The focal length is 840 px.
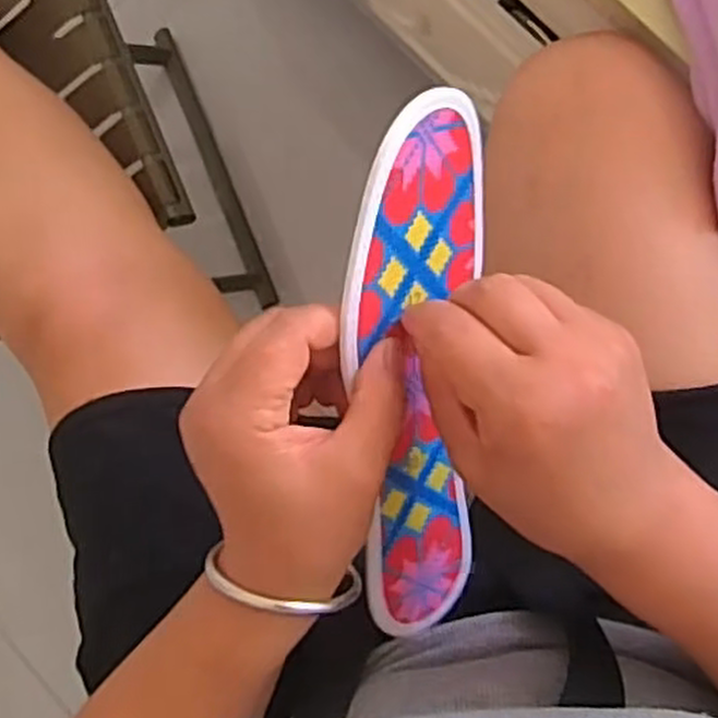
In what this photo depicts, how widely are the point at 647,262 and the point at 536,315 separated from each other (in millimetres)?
147

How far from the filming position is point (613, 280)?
0.42 meters

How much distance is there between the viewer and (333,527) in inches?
12.44

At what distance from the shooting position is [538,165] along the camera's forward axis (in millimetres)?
438

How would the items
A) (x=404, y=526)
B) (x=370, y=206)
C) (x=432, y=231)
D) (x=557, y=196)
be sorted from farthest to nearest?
(x=557, y=196) → (x=404, y=526) → (x=432, y=231) → (x=370, y=206)

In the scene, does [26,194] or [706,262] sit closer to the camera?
[706,262]

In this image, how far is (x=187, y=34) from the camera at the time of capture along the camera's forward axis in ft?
3.60

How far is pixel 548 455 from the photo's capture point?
0.28m

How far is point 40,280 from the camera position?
1.937ft

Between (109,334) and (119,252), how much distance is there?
6.4cm

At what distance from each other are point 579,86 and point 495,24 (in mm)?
244

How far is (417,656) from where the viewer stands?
41.0cm

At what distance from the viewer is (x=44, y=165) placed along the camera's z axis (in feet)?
2.11

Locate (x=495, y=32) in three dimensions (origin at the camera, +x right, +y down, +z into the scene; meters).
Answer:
(0.108, -0.254, 0.649)

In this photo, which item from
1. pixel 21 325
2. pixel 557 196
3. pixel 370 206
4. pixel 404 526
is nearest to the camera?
pixel 370 206

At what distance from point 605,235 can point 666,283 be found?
3.9 cm

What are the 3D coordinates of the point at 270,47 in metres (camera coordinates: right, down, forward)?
(-0.109, -0.392, 1.069)

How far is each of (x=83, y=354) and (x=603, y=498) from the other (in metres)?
0.38

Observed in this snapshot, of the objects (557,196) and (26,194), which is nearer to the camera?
(557,196)

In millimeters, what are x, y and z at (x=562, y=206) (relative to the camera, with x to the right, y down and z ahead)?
(106, -79, 431)

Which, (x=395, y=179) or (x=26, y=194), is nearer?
(x=395, y=179)

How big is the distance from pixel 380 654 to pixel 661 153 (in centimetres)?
29.0

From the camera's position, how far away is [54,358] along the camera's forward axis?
1.874ft
